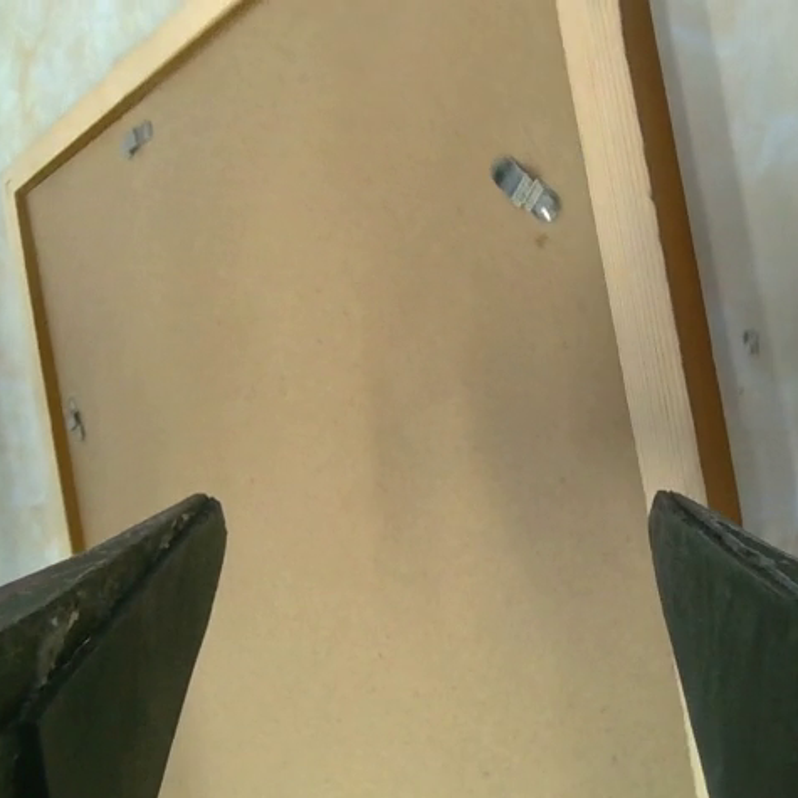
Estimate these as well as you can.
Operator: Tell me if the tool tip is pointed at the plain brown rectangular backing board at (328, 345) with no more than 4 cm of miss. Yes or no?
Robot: No.
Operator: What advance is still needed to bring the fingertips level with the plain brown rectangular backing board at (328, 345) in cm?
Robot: About 10.2 cm.
